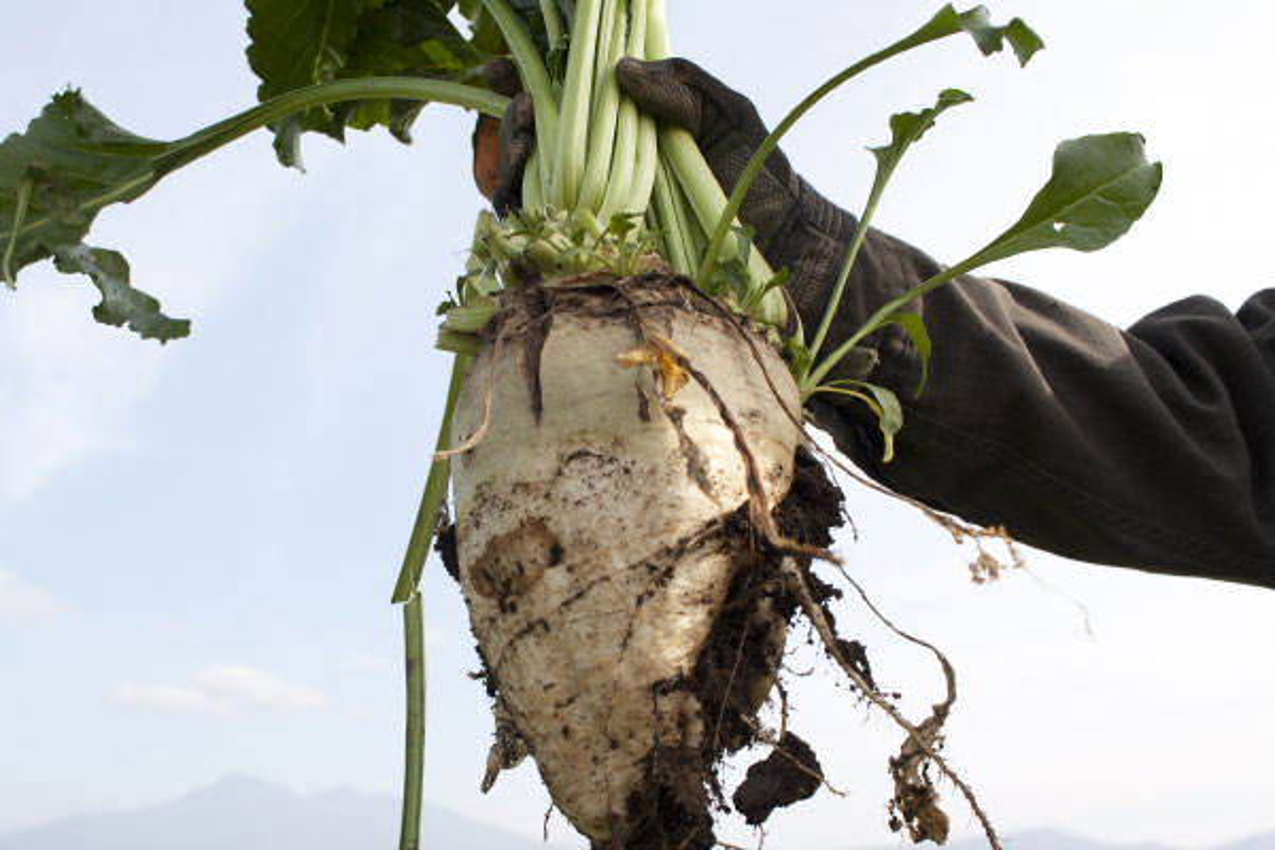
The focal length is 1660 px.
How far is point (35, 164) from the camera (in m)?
0.628
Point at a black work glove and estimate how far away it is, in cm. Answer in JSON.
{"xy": [727, 154], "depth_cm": 63.4}
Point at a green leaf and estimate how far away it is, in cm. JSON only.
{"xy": [1059, 215], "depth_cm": 59.7}
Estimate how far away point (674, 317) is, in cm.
54.9
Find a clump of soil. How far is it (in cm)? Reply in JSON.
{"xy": [778, 780], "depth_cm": 53.7}
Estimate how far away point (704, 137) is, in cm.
63.3
